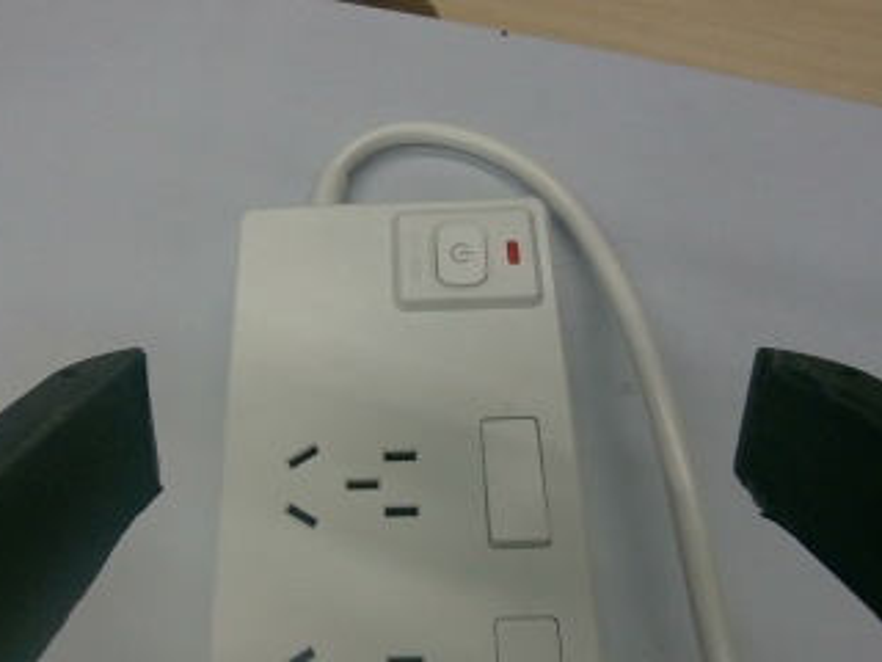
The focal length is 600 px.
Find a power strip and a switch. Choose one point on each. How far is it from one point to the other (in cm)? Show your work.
Power strip: at (403, 550), depth ≈ 13.4 cm
Switch: at (511, 450), depth ≈ 14.0 cm
Offset across the image ≈ 3.3 cm
Depth offset = 14.0 - 13.4 = 0.6 cm
Straight-line distance = √(offset across the image² + depth offset²) = √(3.3² + 0.6²) = 3.4 cm
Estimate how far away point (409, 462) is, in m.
0.141
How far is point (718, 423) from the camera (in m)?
0.166
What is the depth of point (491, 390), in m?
0.146
